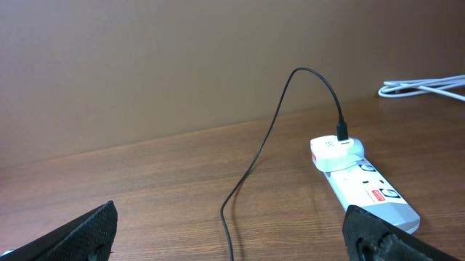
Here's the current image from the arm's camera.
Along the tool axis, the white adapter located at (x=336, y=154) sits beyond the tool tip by 8.5 in.
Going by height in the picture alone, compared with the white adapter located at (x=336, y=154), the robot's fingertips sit lower.
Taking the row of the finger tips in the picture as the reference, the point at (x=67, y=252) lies below it.
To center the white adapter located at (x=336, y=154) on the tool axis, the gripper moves 5.9 in right and 3.9 in down.
